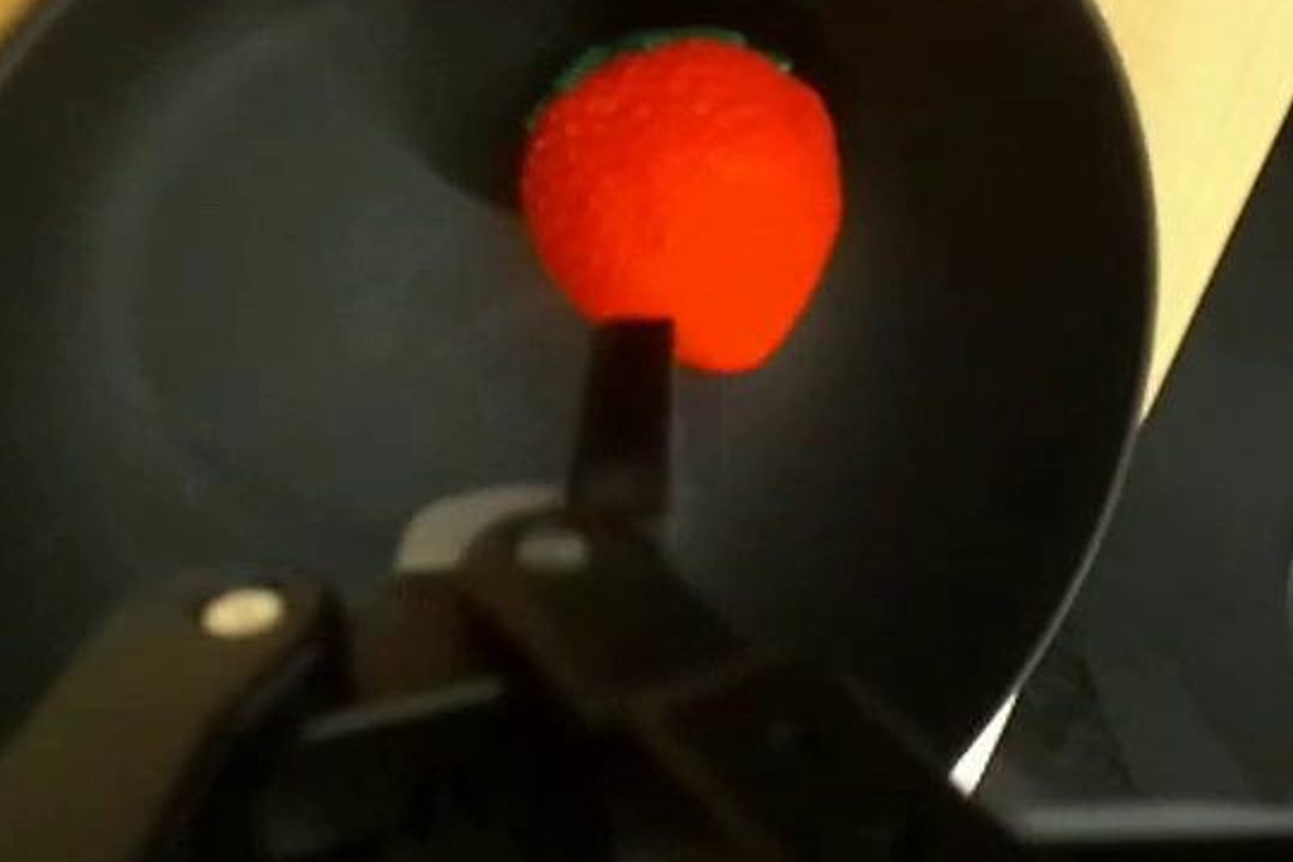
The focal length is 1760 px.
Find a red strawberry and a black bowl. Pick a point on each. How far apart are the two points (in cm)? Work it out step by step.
Red strawberry: pixel (690, 197), depth ~ 22.9 cm
Black bowl: pixel (271, 89), depth ~ 23.8 cm
Difference in the image plane ~ 5.9 cm
Depth difference = 23.8 - 22.9 = 0.9 cm
Distance = sqrt(difference in the image plane**2 + depth difference**2) = sqrt(5.9**2 + 0.9**2) = 6.0 cm
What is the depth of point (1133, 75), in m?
0.32
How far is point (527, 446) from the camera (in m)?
0.28
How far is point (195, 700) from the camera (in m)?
0.10
